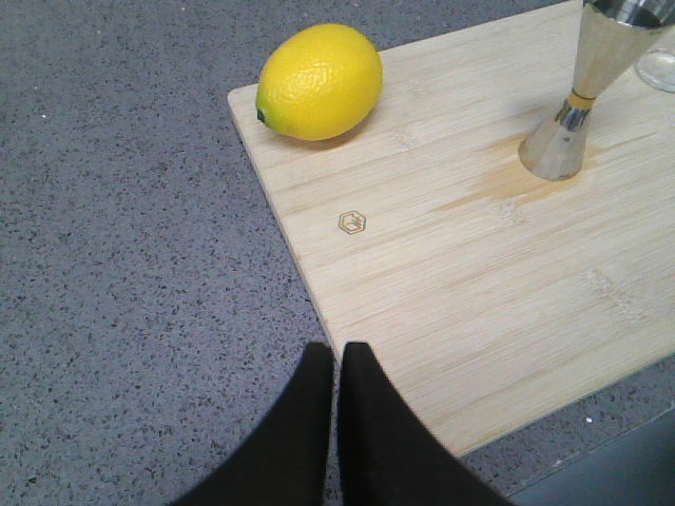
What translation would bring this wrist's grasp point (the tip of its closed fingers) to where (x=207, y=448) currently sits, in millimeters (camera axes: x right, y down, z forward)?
(-64, 74, 143)

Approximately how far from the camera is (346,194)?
0.324m

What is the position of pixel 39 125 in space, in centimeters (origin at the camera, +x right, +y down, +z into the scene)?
(-21.2, -7.5, 37.3)

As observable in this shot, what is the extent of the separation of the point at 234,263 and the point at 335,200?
7.3 centimetres

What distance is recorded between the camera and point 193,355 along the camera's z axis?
28.5 centimetres

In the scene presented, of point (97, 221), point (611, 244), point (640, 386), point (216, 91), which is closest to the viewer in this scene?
point (640, 386)

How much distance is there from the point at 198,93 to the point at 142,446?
0.251m

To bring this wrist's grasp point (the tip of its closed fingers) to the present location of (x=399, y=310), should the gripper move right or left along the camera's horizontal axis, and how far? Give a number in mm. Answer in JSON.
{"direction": "right", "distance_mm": 34}

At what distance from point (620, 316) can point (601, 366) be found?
0.033m

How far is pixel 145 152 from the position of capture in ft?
1.189

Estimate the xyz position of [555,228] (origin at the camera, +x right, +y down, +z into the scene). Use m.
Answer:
(0.131, -0.002, 0.315)

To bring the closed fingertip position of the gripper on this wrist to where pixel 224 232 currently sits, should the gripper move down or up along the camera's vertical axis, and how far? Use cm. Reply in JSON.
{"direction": "up", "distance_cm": 3.3}

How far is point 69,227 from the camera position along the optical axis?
32.8cm

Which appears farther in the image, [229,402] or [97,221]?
[97,221]

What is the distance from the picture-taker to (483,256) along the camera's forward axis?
0.302m

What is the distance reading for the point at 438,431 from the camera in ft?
0.822

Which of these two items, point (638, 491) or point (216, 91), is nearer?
point (638, 491)

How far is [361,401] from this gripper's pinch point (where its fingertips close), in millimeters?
30

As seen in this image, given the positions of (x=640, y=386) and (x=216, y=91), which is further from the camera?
(x=216, y=91)

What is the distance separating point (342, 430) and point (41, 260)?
27.8 cm

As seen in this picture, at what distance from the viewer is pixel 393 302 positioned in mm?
285

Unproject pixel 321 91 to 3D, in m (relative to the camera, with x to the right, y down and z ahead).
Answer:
(-0.010, -0.081, 0.301)

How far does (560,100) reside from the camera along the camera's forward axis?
37.6 centimetres

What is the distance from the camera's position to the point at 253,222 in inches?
13.09

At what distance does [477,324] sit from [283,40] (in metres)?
0.284

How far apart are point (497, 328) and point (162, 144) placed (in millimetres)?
252

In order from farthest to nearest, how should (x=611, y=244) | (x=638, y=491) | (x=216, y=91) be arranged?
(x=216, y=91)
(x=611, y=244)
(x=638, y=491)
